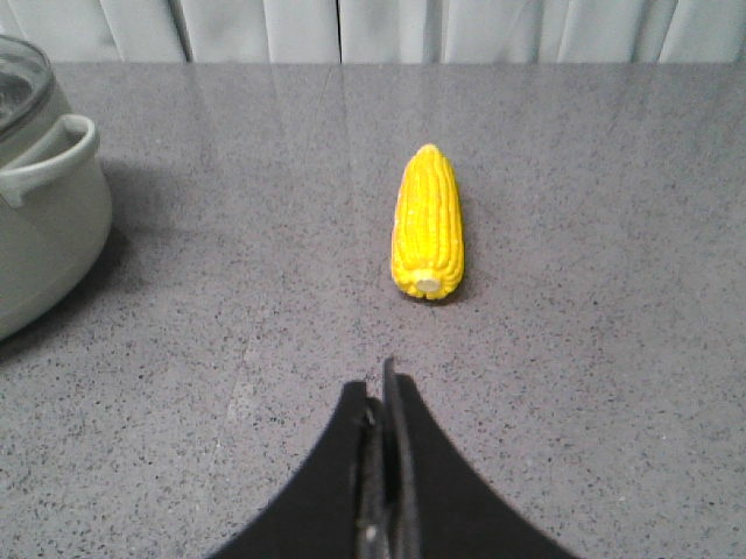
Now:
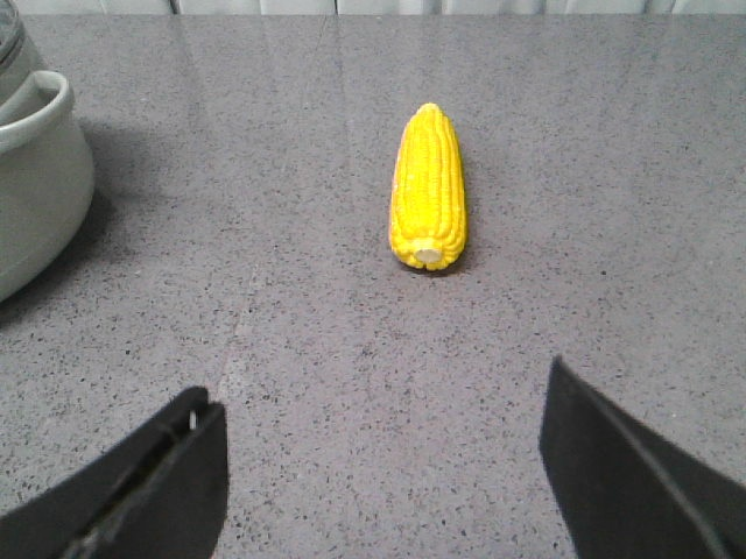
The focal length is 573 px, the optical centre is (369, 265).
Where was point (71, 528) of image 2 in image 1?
on the gripper
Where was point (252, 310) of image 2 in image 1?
[260, 337]
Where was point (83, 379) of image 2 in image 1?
[98, 401]
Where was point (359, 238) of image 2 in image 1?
[362, 269]
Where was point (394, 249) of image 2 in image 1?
[396, 280]
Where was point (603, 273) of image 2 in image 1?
[595, 303]
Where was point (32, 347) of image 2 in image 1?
[49, 372]
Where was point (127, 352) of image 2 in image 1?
[140, 376]
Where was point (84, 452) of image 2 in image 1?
[98, 471]
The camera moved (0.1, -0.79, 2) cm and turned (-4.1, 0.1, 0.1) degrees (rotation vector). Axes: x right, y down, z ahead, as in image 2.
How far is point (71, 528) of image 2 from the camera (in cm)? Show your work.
Match in image 1: it moves with the camera, so can't triangulate
Depth ≈ 6.8 cm
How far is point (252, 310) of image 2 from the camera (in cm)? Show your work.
Match in image 1: (260, 337)
Lens distortion: small
Without the rotation = (260, 337) rotated by (4.1, -0.1, -0.1) degrees = (260, 296)
Disparity in y = 296 − 310 = -14 px
Pixels from centre = 296 − 265 = 31 px
Depth = (focal length × move down − pixels from centre × move ahead) ÷ disparity = (573 × (-0.79) − 31 × 2) ÷ (-14) = (-452.67 − 62) ÷ (-14) = -514.67 ÷ (-14) = 36.8 cm
